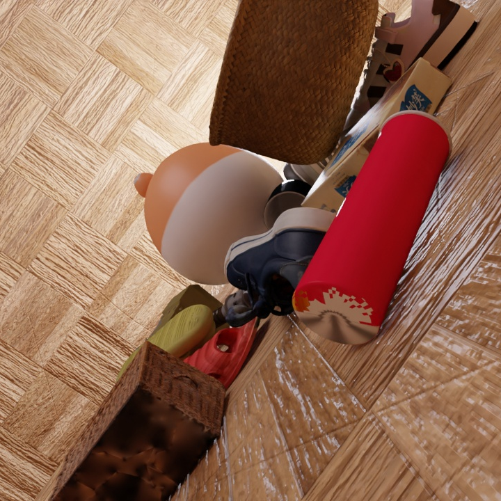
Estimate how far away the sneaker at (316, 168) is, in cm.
120.5
